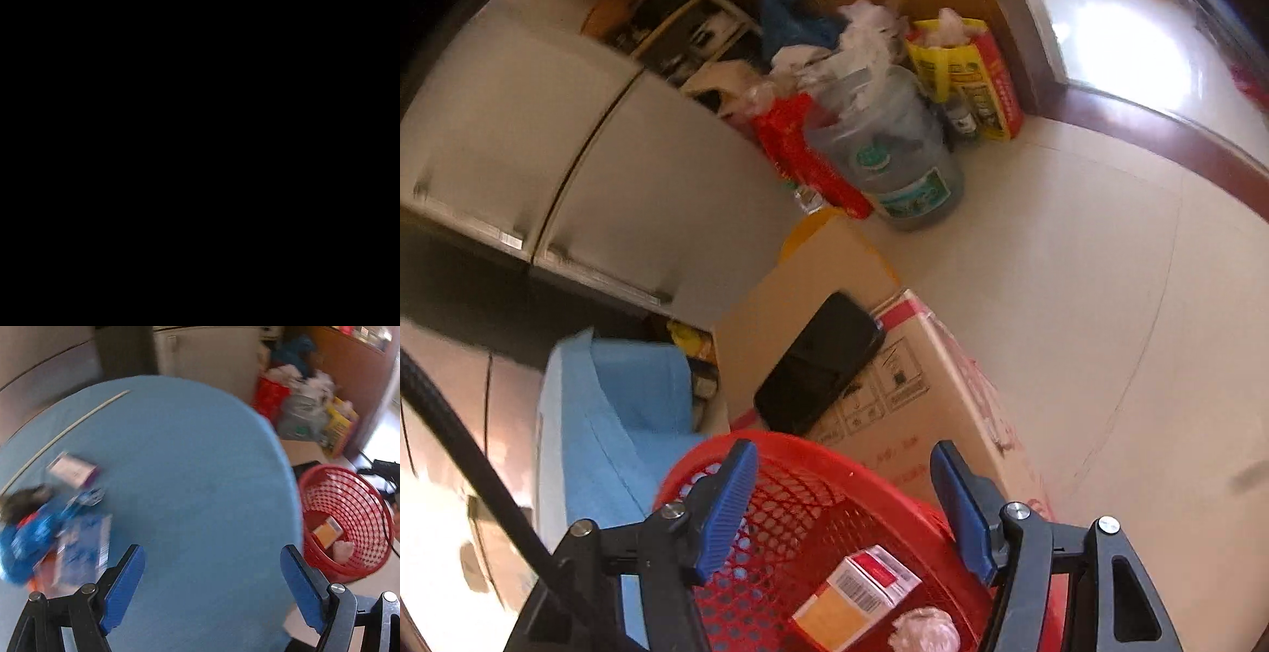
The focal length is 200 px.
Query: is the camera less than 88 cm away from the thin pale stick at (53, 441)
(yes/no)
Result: Yes.
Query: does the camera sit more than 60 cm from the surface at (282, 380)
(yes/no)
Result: Yes.
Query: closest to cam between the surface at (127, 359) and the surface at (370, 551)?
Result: When the surface at (127, 359) and the surface at (370, 551) are compared by distance to the camera, the closer is the surface at (370, 551).
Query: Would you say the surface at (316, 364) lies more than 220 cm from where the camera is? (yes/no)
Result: No.
